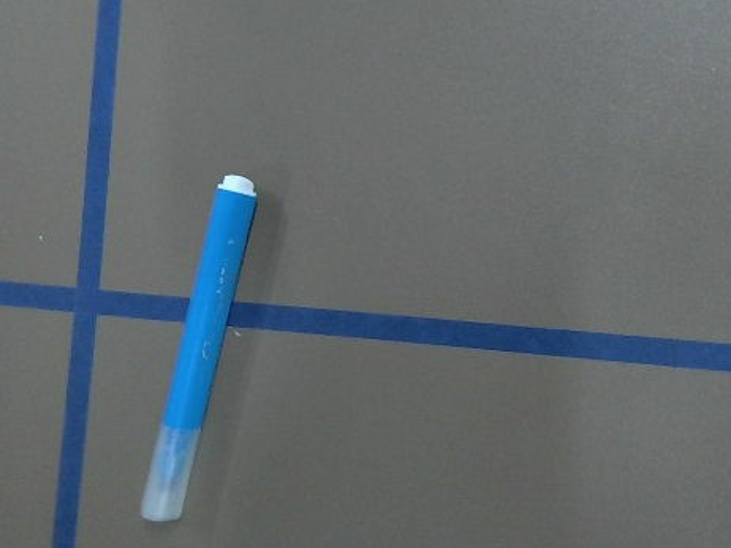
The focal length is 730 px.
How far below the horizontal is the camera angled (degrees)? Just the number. 77
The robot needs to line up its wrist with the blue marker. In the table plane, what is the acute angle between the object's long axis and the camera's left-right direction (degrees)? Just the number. 76
